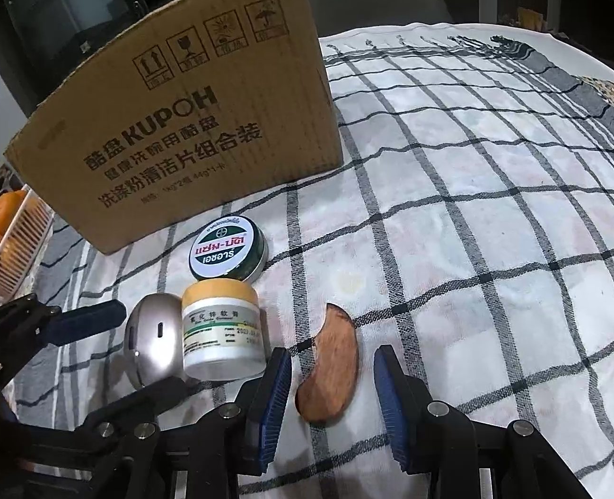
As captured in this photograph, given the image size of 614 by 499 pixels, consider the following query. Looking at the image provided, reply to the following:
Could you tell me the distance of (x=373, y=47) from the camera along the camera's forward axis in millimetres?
371

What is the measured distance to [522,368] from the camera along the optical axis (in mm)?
101

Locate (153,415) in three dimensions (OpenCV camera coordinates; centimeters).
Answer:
(-7.0, 7.0, 10.1)

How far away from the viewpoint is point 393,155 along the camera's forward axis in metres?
0.20

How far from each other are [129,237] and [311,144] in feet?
0.56

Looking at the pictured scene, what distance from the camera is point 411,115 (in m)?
0.23

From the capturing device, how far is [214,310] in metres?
0.12

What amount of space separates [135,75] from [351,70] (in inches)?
11.21

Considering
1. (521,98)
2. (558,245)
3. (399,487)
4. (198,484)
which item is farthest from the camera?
(521,98)

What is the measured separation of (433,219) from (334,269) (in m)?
0.07

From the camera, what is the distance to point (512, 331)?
0.11 metres

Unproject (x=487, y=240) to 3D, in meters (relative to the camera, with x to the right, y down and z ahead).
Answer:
(0.102, -0.007, 0.143)

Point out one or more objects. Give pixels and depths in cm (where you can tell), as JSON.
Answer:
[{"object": "checked cloth", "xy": [492, 248], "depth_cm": 14.0}, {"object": "slatted basket", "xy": [19, 250]}, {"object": "upright cardboard box", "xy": [175, 134], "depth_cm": 15.6}, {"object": "green round tin", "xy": [228, 250], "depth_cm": 16.4}, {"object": "yellow-lidded white jar", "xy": [223, 333], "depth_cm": 11.5}]

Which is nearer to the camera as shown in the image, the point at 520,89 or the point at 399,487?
the point at 399,487

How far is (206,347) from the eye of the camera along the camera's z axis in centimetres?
11.1

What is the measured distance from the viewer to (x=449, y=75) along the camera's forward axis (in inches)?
10.67

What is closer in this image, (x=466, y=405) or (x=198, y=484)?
(x=198, y=484)

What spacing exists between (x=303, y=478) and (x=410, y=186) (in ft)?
0.59
